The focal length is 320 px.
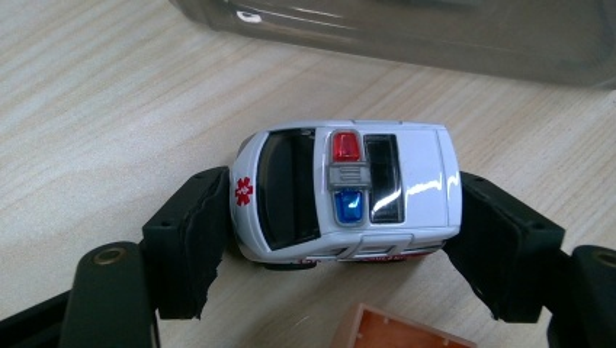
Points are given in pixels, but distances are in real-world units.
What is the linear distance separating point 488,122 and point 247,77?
95mm

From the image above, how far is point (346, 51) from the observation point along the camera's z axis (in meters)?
0.12

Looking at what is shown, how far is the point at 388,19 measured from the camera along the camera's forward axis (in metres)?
0.13

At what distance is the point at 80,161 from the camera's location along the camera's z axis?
108mm

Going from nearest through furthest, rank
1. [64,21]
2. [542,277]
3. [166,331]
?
[542,277] < [166,331] < [64,21]

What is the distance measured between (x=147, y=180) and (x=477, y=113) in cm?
12.5

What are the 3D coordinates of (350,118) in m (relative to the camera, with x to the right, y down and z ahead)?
(0.016, -0.021, 0.119)

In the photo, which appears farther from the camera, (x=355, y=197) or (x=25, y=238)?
(x=25, y=238)

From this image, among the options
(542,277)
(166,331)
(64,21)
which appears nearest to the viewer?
(542,277)

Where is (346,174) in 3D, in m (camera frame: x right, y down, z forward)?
(0.008, 0.000, 0.065)

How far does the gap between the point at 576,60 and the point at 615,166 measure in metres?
0.05

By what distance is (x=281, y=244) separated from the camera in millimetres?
71

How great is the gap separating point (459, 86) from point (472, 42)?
0.02 meters

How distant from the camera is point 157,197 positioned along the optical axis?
0.350 ft

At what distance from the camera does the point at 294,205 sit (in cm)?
7.2

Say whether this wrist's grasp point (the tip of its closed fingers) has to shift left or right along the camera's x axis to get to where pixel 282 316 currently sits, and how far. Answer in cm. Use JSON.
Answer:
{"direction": "left", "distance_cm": 1.8}

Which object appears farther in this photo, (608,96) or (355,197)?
(608,96)

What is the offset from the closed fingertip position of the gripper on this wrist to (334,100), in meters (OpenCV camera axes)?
(0.001, -0.036, 0.007)

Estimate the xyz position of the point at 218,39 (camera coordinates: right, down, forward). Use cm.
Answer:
(-3.5, -5.3, 12.3)

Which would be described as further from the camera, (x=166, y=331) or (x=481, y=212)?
(x=166, y=331)

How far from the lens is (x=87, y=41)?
0.12m

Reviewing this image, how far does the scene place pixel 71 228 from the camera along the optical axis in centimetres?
10.2

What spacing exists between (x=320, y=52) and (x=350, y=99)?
0.02 metres

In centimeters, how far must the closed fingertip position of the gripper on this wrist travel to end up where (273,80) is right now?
4.9

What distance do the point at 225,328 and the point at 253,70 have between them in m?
0.09

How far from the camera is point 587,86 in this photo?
0.410 feet

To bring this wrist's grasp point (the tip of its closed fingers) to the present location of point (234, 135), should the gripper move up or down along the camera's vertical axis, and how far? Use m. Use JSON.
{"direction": "up", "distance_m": 0.021}
